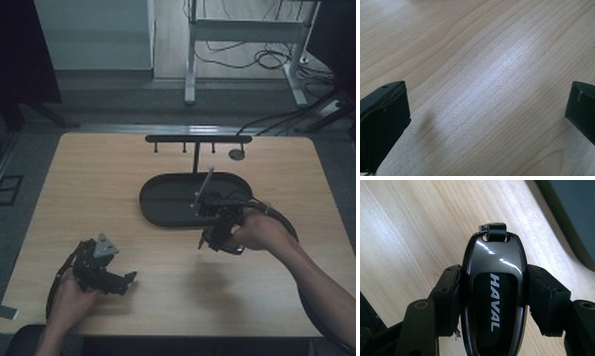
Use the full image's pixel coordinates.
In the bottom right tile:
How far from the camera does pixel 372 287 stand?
212mm

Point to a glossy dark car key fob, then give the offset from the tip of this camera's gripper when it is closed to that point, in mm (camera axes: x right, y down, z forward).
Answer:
(493, 301), offset (-2, 11, -28)

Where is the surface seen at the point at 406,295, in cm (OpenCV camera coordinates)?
(-9.5, 3.7, 21.3)

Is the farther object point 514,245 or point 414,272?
point 414,272

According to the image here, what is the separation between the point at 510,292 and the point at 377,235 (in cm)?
19.1

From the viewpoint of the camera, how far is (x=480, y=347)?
0.09 m

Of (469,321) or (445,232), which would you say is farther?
(445,232)

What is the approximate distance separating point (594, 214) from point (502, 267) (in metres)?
0.17

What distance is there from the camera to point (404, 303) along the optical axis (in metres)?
0.21

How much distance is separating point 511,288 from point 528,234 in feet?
0.42

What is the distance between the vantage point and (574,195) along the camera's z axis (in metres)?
0.18

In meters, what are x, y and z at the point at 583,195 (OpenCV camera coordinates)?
(0.122, -0.083, 0.181)

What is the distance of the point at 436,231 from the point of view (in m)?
0.20

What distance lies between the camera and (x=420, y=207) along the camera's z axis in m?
0.19

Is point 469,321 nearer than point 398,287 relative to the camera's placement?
Yes

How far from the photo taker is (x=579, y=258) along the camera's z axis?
19.2 centimetres

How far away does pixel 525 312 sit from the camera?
0.09 meters

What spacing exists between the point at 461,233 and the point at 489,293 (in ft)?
0.42
